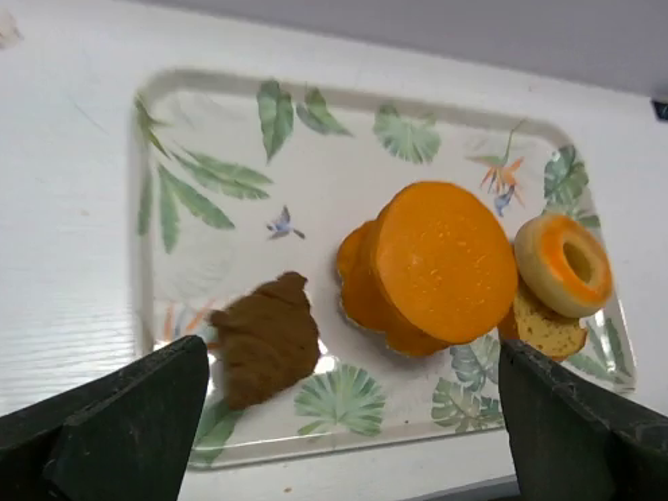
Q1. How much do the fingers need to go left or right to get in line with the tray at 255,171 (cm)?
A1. 8.9 to the left

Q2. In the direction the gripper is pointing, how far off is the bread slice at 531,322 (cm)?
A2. 18.9

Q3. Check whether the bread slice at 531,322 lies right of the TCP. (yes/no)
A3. yes

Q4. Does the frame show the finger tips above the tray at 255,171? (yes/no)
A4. no

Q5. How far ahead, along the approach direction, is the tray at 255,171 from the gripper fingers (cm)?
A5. 26.3

